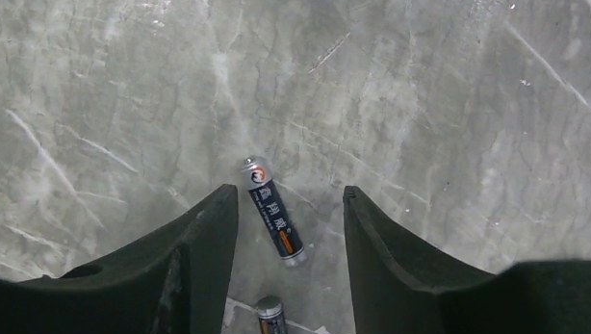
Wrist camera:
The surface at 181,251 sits 9.0 cm from the camera.
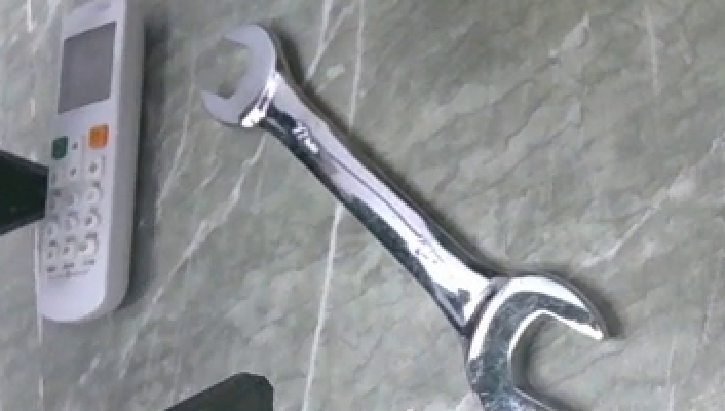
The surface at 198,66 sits 41.7 cm from the camera.
